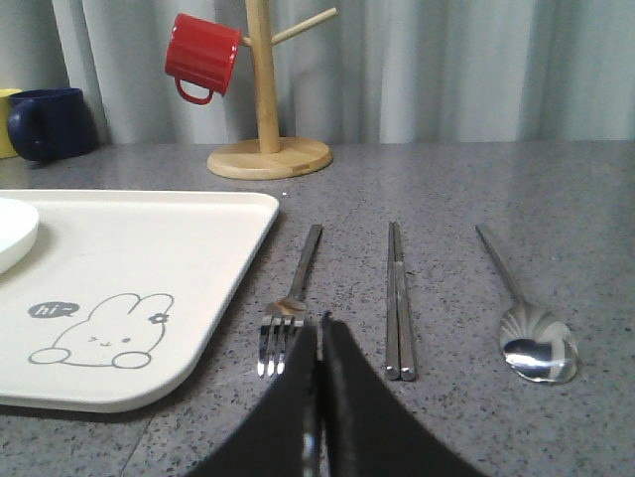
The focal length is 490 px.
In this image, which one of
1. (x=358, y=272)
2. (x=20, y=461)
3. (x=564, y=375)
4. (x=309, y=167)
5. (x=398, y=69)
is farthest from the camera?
(x=398, y=69)

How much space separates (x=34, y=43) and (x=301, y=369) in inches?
30.04

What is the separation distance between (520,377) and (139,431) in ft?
0.587

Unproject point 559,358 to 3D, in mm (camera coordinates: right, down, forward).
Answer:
(121, 65, 245)

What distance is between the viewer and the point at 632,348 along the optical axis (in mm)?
255

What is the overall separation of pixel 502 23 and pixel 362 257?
0.394 metres

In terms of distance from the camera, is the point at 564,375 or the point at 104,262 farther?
the point at 104,262

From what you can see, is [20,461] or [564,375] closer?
[20,461]

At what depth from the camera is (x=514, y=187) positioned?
47.8 centimetres

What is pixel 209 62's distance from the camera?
1.652 feet

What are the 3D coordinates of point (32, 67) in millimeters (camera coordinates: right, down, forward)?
(-398, -225, 696)

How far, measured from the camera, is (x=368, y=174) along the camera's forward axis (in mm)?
535

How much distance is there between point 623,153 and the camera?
1.861 feet

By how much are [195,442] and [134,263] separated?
18.2 centimetres

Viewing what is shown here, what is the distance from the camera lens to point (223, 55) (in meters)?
0.502

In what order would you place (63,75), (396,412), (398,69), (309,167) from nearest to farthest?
1. (396,412)
2. (309,167)
3. (398,69)
4. (63,75)

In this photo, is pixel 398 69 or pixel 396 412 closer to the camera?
pixel 396 412

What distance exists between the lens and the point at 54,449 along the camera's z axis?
20.9cm

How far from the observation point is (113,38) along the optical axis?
653 mm

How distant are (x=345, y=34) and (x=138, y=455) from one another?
54.8cm

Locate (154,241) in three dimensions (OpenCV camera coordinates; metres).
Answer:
(-0.128, 0.012, 0.391)

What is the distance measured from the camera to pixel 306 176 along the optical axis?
0.537 m

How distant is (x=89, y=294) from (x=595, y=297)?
0.318 metres
